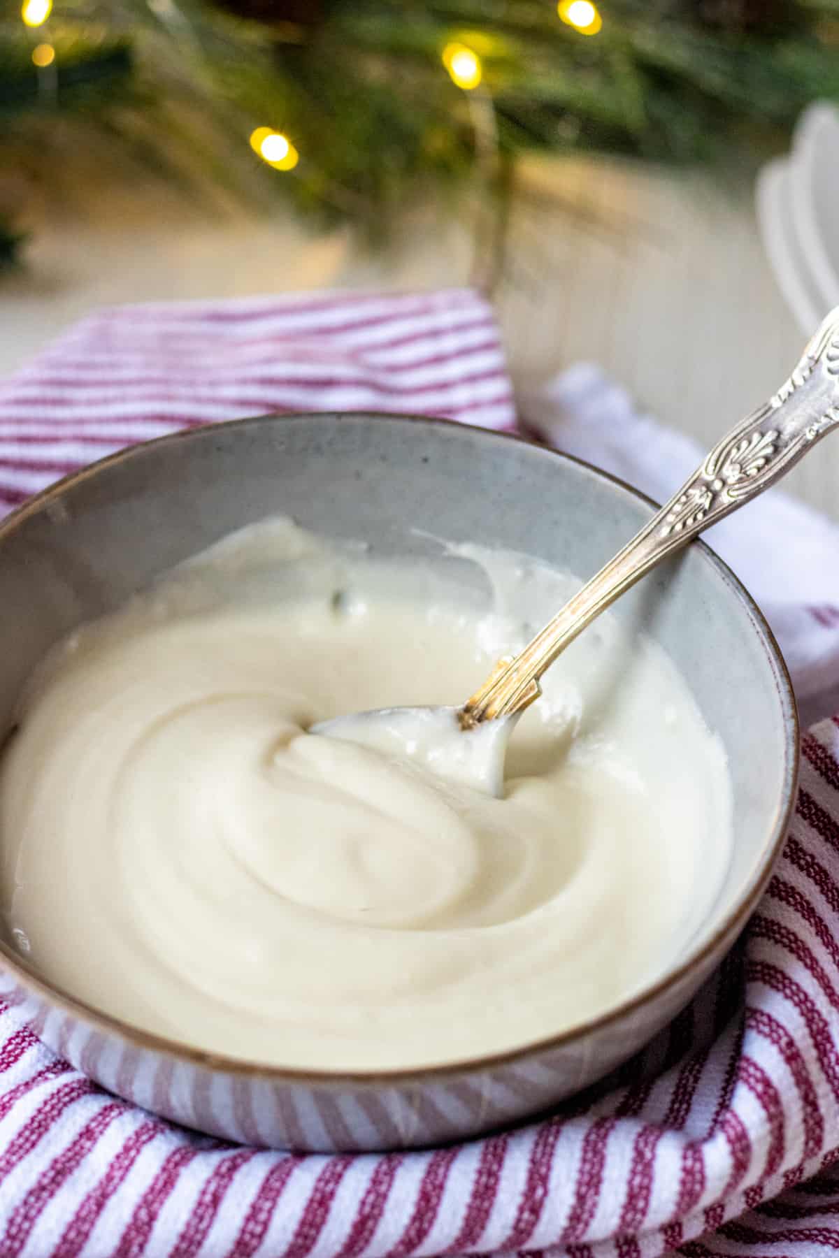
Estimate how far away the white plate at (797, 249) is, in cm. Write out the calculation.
Edges: (764, 169), (822, 320)
True span ≈ 3.8 cm
Span in pixels = √((822 − 764)² + (320 − 169)²) = 162 px
Focal length ≈ 2810 px
Depth = focal length × true span / span in pixels = 2810 × 3.8 / 162 = 65.9 cm
